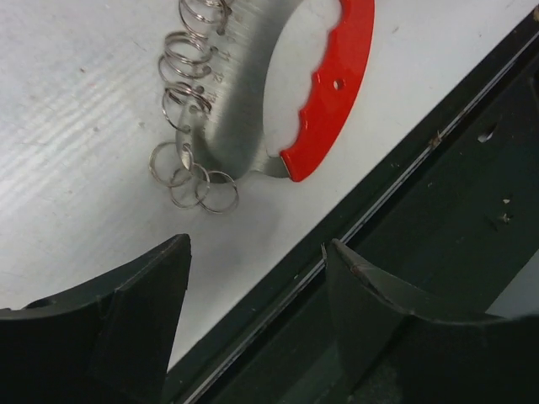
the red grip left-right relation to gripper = Right
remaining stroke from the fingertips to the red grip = 9.5 centimetres
